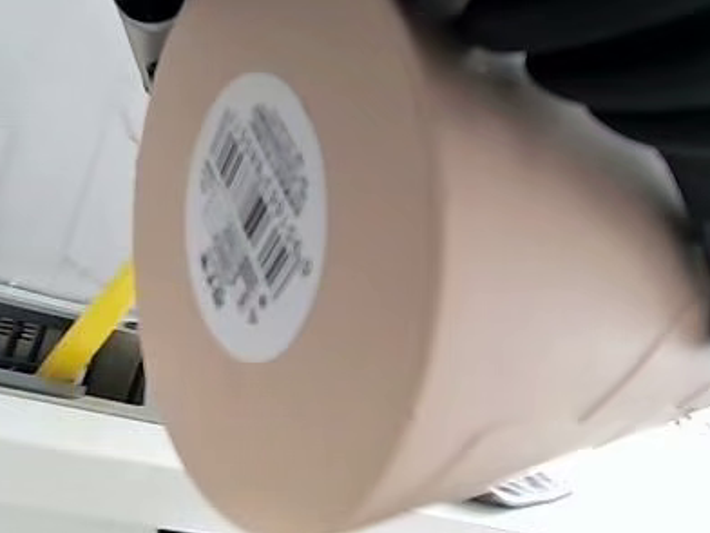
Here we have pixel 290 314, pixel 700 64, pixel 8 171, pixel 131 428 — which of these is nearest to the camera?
pixel 700 64

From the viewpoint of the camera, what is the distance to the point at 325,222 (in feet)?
0.235

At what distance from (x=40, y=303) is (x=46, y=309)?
0.011m

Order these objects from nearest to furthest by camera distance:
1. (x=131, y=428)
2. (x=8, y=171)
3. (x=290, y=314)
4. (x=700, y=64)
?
(x=700, y=64) → (x=290, y=314) → (x=131, y=428) → (x=8, y=171)

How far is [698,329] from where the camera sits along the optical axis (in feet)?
0.293

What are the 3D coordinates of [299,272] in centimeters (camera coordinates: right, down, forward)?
(-0.7, 0.1, 7.5)

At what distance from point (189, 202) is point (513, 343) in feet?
0.190

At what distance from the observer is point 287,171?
0.077 m

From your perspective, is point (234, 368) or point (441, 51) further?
point (234, 368)

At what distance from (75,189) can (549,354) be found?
36.84 inches

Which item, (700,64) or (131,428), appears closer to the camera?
(700,64)

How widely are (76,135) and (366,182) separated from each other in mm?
935

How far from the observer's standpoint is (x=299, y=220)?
7.5 cm

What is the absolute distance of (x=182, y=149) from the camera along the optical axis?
0.096 metres

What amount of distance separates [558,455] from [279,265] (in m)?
0.053

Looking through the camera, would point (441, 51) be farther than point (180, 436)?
No

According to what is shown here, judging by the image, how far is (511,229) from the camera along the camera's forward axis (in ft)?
0.219

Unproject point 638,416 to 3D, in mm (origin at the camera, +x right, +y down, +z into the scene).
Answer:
(46, 24, 93)

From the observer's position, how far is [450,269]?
0.061 meters

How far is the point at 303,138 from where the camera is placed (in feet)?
0.243

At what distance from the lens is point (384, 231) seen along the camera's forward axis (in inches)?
2.57

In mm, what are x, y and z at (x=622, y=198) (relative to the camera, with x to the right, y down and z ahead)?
(36, -9, 77)
